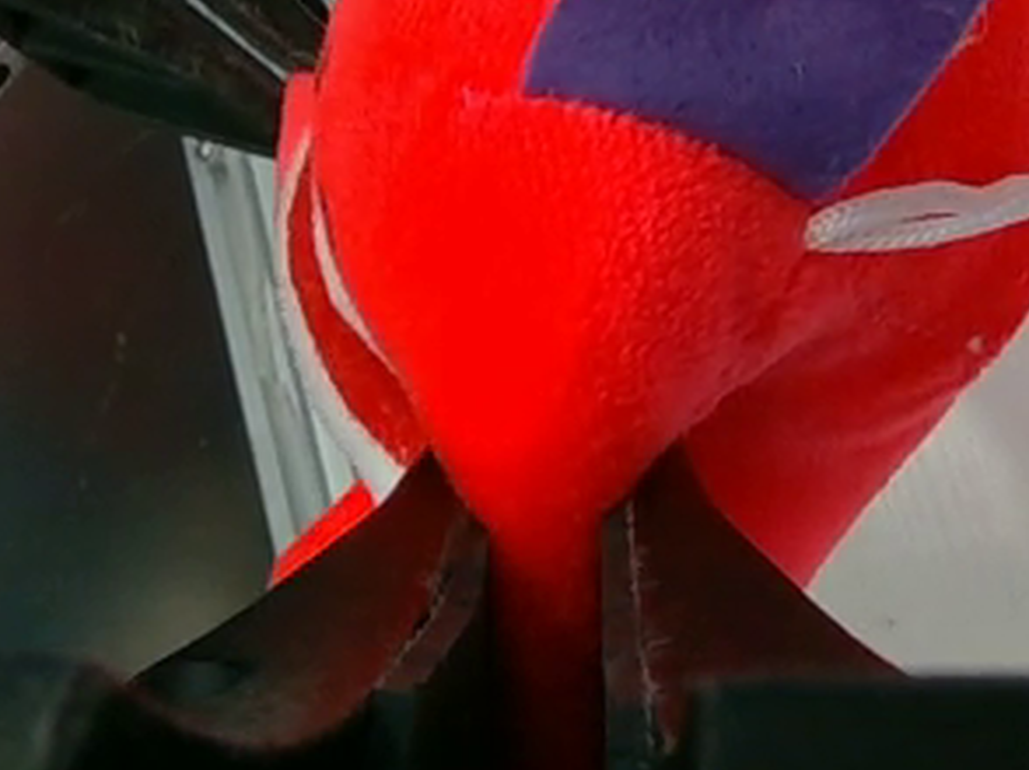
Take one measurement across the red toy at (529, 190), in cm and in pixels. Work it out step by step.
Real size ≈ 7.3 cm
Endpoints: (330, 42), (898, 464)
Size in pixels = sqrt((898 - 330)^2 + (464 - 42)^2) = 708 px
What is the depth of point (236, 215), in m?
0.533
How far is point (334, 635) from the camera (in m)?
0.082
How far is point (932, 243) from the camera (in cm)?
13.1
